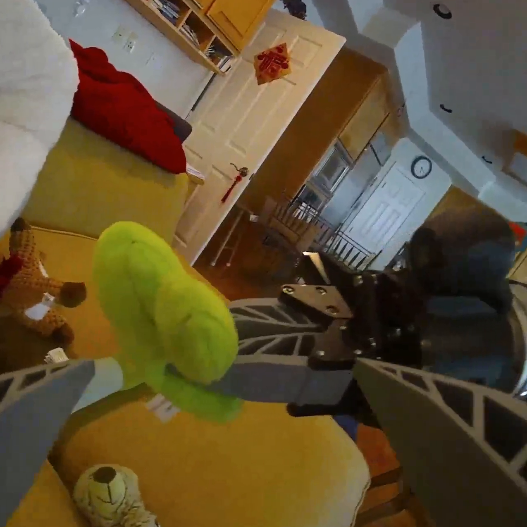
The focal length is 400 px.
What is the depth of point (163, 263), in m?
0.15
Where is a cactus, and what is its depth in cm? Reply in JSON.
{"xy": [164, 314], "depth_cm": 14.1}
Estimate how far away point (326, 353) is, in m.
0.17
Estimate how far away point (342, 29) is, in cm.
328.4
